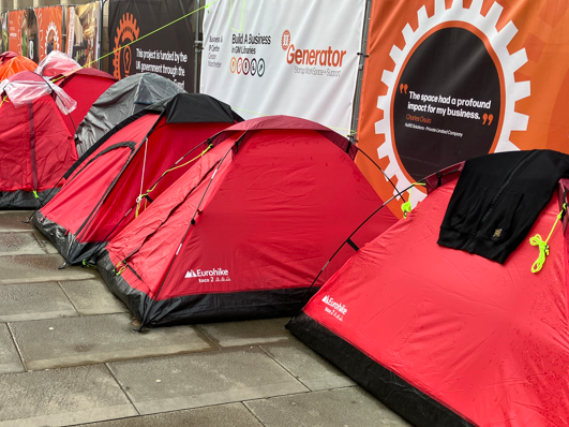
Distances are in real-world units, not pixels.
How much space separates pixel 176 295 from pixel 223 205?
30.8 inches

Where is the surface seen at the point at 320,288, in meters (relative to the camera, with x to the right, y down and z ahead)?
(0.27, 0.56, 4.77)

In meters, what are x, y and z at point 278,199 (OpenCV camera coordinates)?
(-0.05, -0.12, 5.10)

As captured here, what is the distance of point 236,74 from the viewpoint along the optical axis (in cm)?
923

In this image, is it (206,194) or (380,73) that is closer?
(206,194)

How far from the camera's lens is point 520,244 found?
360 cm

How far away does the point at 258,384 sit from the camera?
401cm

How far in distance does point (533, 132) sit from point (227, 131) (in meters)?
2.45

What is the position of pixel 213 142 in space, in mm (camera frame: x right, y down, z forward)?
(-610, -614, 5444)

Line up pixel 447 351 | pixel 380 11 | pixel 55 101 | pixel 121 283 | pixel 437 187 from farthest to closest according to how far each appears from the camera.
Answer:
pixel 55 101 → pixel 380 11 → pixel 121 283 → pixel 437 187 → pixel 447 351

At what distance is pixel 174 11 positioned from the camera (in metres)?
11.2

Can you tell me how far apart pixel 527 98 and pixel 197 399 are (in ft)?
11.3

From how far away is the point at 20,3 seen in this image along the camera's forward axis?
34230mm

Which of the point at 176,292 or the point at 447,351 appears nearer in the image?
the point at 447,351

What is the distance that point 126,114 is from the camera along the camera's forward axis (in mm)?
7858

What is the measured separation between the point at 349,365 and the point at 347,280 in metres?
0.59

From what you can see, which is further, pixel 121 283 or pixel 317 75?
pixel 317 75

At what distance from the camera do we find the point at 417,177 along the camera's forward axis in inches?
243

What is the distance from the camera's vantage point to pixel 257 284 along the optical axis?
4.98 meters

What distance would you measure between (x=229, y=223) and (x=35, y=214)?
3246 millimetres

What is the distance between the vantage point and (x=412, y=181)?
20.5 ft

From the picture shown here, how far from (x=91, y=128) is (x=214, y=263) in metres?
4.39

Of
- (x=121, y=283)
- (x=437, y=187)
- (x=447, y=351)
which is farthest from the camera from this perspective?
(x=121, y=283)
